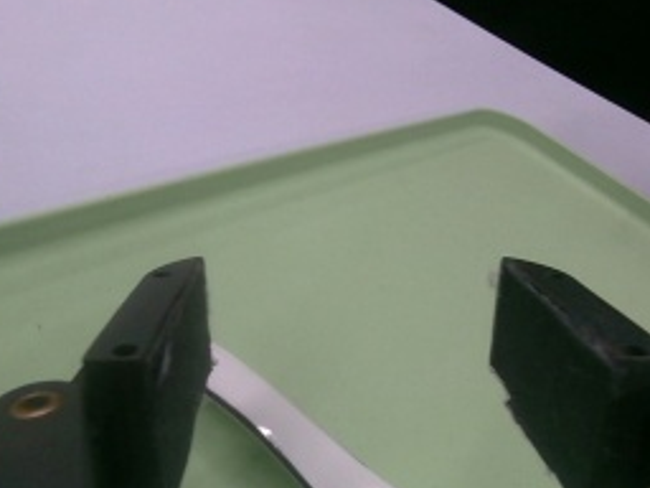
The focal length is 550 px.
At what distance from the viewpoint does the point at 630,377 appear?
70 millimetres

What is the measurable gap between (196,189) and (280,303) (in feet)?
0.191

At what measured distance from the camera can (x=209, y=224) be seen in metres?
0.208

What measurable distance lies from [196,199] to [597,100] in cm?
44.5

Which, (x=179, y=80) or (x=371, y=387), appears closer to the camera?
(x=371, y=387)

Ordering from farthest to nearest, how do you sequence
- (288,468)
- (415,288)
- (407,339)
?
(415,288)
(407,339)
(288,468)

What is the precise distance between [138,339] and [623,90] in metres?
1.144

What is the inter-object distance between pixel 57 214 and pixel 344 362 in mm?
104

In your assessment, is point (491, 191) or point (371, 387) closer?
point (371, 387)

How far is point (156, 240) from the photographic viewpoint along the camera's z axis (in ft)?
0.629

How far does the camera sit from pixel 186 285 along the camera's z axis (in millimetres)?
87

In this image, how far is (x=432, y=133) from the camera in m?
0.331

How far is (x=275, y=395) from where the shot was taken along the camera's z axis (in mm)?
154

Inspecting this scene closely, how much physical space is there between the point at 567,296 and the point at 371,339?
0.108 metres

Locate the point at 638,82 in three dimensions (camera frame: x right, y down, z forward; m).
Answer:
(0.550, -0.283, 1.005)

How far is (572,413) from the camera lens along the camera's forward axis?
79 mm

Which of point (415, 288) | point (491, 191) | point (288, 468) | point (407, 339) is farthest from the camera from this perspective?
point (491, 191)

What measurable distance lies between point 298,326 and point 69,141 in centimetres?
12.5

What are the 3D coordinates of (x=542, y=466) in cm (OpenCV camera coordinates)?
(6.9, 7.1, 17.5)

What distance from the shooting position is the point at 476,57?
49.9 centimetres

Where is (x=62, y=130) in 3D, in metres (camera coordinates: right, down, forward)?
(-0.110, -0.047, 0.226)

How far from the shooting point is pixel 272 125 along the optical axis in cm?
28.8

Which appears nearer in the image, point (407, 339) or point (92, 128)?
point (407, 339)
